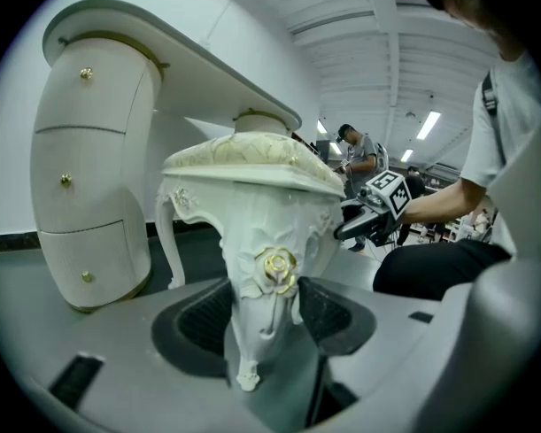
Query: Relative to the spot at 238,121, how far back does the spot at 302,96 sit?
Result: about 32.3 inches
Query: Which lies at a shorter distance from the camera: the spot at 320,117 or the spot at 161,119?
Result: the spot at 161,119
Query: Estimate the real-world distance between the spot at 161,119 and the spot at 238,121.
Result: about 18.5 inches
